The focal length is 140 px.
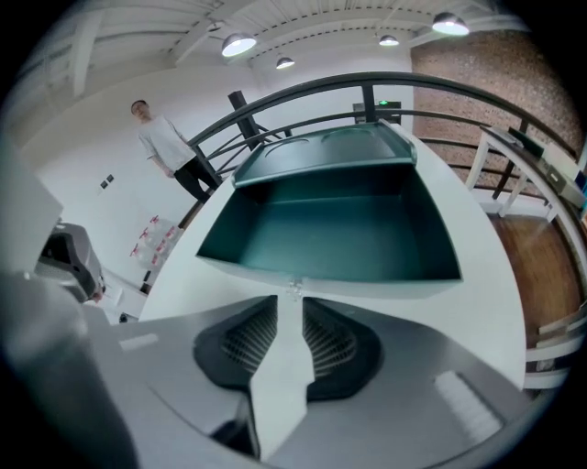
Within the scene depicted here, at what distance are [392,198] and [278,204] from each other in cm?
18.3

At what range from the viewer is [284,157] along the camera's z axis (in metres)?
0.206

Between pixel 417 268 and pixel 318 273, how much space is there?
0.372ft

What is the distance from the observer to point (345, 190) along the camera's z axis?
0.618 ft

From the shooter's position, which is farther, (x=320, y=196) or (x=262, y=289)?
(x=320, y=196)

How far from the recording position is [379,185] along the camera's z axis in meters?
0.166

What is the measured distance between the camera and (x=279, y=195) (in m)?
0.228

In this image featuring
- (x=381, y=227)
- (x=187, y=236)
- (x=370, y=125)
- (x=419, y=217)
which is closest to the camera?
(x=419, y=217)

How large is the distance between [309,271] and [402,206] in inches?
6.11

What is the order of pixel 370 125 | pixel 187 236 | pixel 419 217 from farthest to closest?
pixel 187 236
pixel 370 125
pixel 419 217

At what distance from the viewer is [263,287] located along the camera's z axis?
0.167 metres

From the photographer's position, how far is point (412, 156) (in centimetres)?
11.8

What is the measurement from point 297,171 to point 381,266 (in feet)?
0.499

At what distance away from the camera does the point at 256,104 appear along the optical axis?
80.1cm

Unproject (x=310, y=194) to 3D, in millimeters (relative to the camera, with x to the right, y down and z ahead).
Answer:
(26, -57, 212)

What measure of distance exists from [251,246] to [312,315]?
0.149 meters

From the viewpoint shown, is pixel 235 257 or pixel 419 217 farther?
pixel 235 257

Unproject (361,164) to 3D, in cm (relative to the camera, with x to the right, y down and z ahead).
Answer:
(7.9, -7.8, 14.3)

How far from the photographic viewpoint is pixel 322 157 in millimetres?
172

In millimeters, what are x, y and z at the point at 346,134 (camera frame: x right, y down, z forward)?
(87, -163, 196)

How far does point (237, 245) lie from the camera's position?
205mm

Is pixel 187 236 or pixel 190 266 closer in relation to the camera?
pixel 190 266

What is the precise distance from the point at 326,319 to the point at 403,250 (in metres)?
0.127
